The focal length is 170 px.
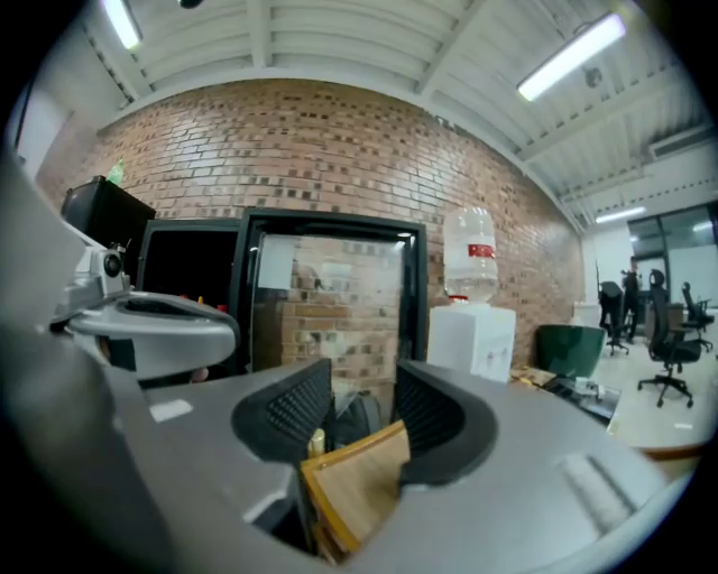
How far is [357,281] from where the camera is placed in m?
0.337

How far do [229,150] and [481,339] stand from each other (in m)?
1.491

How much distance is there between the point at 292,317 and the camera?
1.029 ft

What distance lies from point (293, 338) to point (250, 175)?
853mm

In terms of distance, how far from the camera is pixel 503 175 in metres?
1.197

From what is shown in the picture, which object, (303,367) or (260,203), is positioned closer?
(303,367)

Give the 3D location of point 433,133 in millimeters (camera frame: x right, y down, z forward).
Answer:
(564, -1128, 998)

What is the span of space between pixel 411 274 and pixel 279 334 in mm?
287

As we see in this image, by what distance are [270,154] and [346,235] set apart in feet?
2.705

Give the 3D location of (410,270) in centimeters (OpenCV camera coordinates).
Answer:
(10.1, -1.9, 33.4)

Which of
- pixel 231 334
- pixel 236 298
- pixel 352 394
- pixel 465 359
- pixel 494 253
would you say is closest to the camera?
pixel 231 334

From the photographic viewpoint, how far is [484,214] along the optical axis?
25.48 inches

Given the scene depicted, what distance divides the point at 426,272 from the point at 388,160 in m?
0.890

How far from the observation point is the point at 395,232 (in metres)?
0.333

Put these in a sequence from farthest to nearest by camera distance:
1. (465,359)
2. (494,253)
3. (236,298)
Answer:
(494,253), (465,359), (236,298)

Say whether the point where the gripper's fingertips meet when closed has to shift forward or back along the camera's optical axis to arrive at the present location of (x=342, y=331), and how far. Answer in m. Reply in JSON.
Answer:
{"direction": "forward", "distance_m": 0.223}

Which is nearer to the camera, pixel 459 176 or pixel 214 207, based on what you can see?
pixel 214 207

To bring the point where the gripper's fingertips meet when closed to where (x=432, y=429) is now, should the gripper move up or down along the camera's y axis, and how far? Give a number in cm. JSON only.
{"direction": "down", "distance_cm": 2.4}

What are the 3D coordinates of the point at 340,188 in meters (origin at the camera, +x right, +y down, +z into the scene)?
(-0.100, -0.464, 0.793)

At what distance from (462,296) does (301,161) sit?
1019 millimetres

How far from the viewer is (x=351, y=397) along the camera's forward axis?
12.66 inches

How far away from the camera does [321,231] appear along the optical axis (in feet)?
1.054

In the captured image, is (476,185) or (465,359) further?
(476,185)

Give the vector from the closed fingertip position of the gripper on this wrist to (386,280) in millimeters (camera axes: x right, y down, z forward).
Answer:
(61, -52, 237)

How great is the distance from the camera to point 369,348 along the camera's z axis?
33.3 centimetres

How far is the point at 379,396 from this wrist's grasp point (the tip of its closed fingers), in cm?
30.8

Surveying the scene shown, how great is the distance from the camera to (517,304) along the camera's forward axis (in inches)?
43.06
